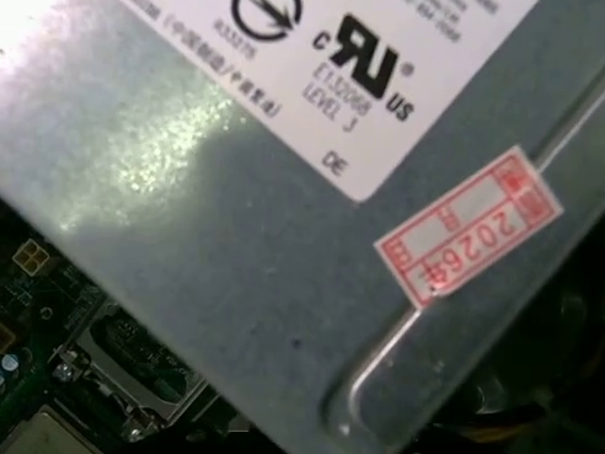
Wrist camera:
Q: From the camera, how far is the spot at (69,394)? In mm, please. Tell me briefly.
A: Seen from the camera, the spot at (69,394) lies at a depth of 171 millimetres.
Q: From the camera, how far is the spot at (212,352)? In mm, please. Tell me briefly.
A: Seen from the camera, the spot at (212,352) lies at a depth of 39 millimetres.
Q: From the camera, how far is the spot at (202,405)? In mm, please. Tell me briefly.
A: Seen from the camera, the spot at (202,405) lies at a depth of 176 millimetres.
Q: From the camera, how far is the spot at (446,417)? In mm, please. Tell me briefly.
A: Seen from the camera, the spot at (446,417) lies at a depth of 145 millimetres.
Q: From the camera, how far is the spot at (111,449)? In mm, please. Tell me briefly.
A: Seen from the camera, the spot at (111,449) lies at a depth of 170 millimetres.
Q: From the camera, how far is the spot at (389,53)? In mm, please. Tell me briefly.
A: Seen from the camera, the spot at (389,53) lies at a depth of 41 millimetres.
